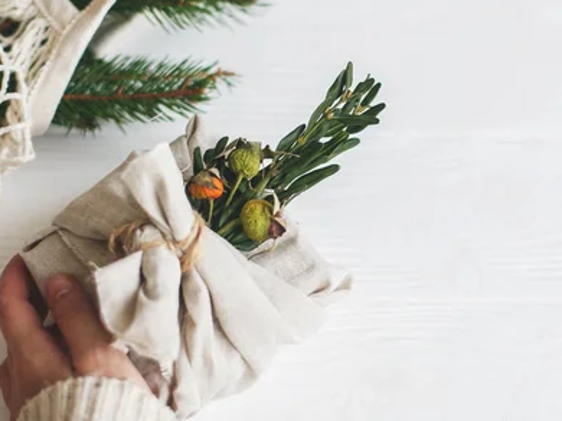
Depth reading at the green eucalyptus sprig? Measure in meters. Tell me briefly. The green eucalyptus sprig has a depth from the camera of 0.731 m.
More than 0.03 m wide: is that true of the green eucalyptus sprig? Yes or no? Yes
